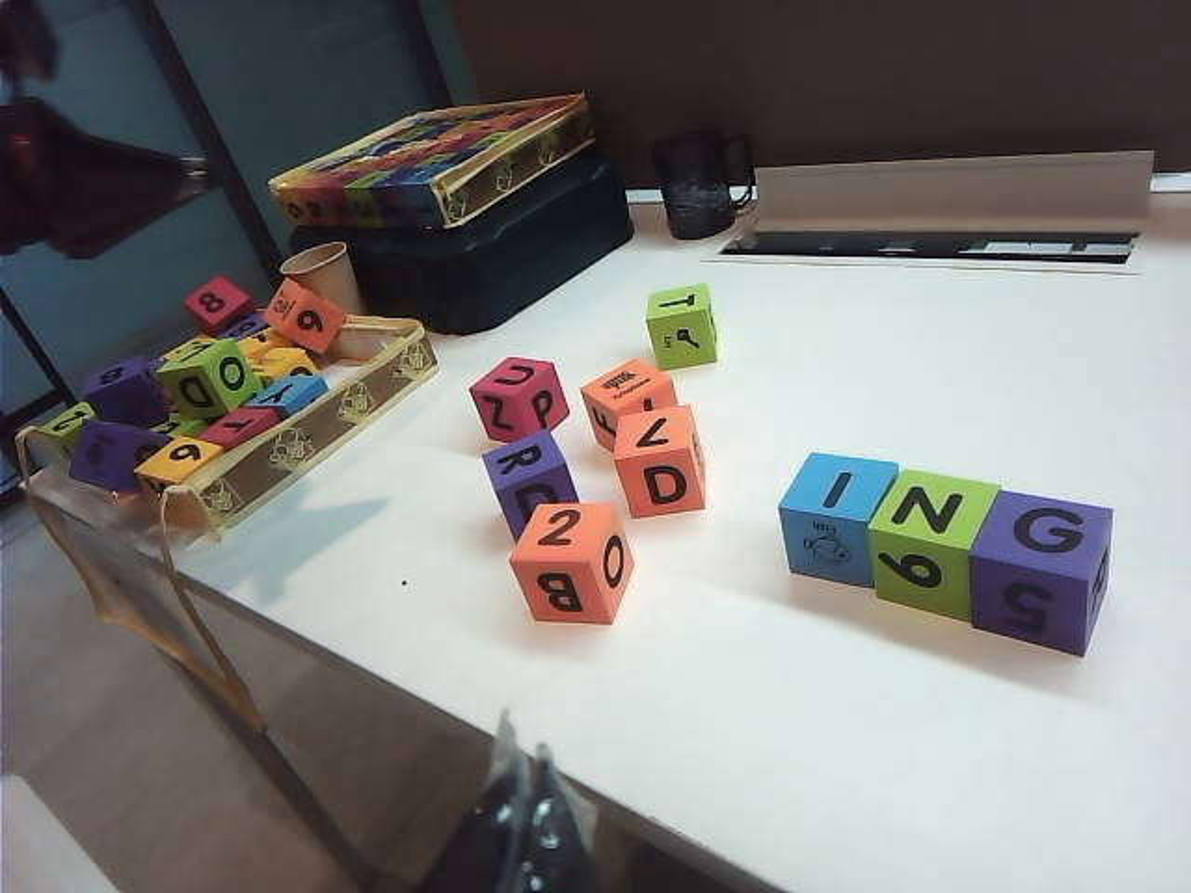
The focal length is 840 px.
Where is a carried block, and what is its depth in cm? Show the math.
Position in the image: (1039, 553)
Opposite edges: (1026, 640), (1051, 499)
Apparent span = √((1051 − 1026)² + (640 − 499)²) = 143 px
Physical span ≈ 6.9 cm
Depth = focal length × physical span / apparent span = 840 × 6.9 / 143 = 40.5 cm
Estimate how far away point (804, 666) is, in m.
0.435
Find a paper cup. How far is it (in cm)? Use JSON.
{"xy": [321, 268], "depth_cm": 91.7}
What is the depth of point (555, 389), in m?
0.683
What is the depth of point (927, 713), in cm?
39.6
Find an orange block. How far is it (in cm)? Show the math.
Position in the image: (572, 559)
Opposite edges: (571, 503), (571, 622)
Apparent span = 622 − 503 = 119 px
Physical span ≈ 7.0 cm
Depth = focal length × physical span / apparent span = 840 × 7.0 / 119 = 49.4 cm
